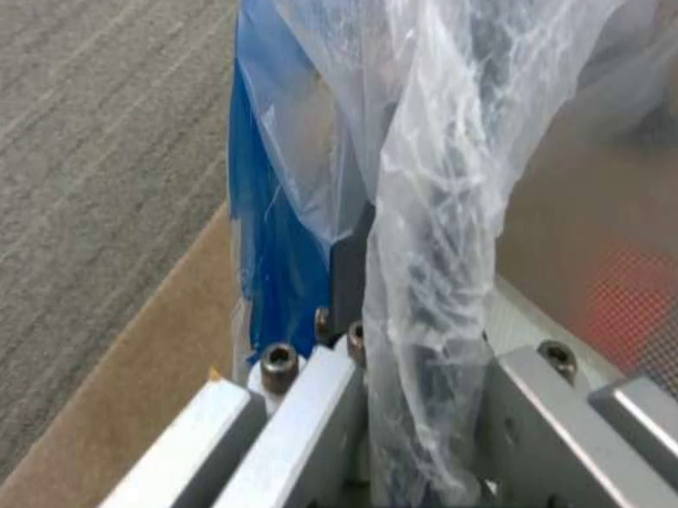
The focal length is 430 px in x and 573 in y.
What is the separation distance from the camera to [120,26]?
651mm

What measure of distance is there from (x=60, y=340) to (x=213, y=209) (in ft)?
0.682

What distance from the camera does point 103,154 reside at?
0.575 metres

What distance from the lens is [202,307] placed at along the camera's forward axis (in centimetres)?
51.7

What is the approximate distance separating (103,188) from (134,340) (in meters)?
0.172

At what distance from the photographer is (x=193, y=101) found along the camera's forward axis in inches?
24.53

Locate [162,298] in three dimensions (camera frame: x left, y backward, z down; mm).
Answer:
(212, -515, 40)

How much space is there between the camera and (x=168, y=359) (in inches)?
19.32

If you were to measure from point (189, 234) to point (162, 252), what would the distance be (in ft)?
0.121

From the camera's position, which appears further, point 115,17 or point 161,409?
point 115,17

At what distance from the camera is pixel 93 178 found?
561 millimetres

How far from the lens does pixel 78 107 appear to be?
593 mm

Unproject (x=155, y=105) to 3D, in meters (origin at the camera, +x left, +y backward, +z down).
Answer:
(0.267, -0.611, -0.162)

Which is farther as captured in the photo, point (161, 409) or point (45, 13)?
point (45, 13)

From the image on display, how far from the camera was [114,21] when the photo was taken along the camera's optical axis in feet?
2.144

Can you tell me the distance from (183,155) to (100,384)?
247mm

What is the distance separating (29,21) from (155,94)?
21.6cm

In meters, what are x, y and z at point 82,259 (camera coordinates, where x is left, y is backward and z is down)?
(0.316, -0.523, 0.004)

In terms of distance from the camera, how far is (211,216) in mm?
564
